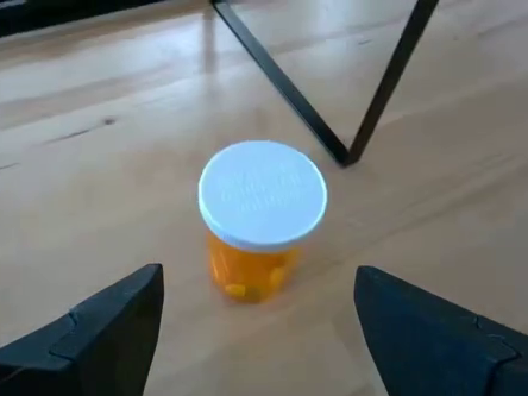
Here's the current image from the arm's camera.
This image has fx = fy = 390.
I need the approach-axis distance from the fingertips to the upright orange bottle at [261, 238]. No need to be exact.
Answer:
2 cm
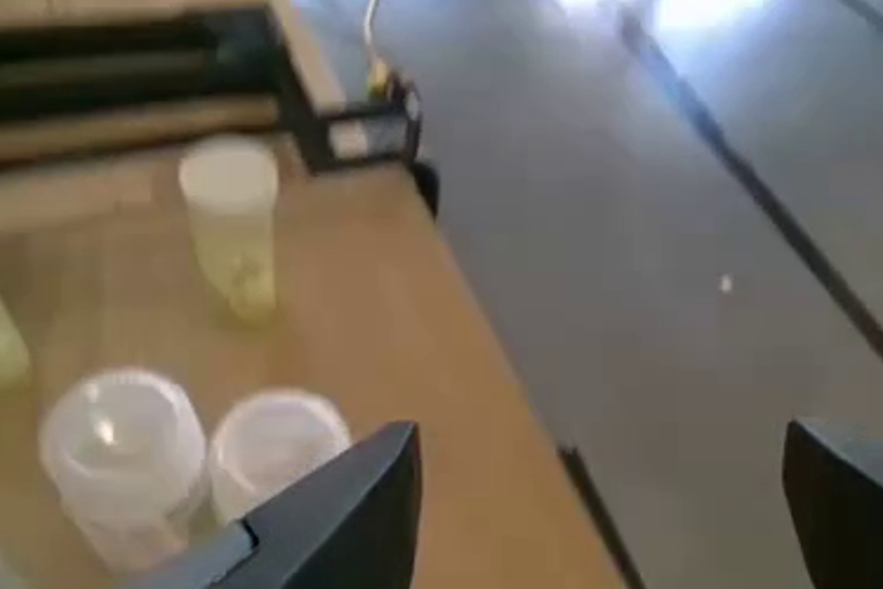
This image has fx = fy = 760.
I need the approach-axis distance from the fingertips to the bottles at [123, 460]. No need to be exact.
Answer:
5 cm
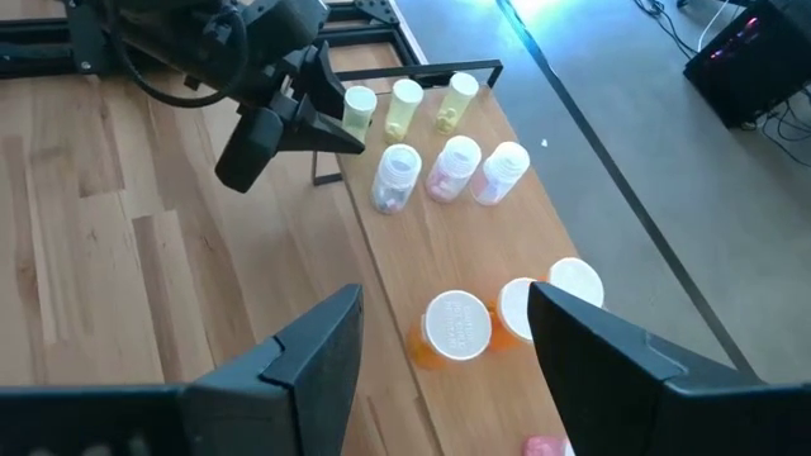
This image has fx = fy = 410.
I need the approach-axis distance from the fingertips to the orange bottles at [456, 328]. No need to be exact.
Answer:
13 cm
